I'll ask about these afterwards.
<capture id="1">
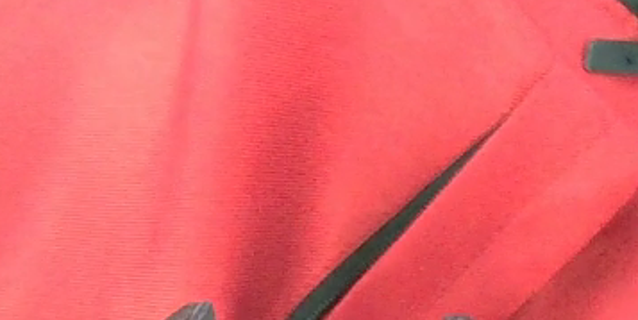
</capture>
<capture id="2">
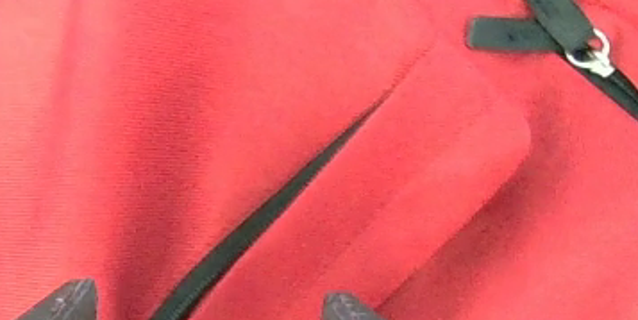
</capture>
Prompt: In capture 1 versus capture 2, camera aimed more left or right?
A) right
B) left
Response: B

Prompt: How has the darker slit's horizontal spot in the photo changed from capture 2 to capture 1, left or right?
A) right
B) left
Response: A

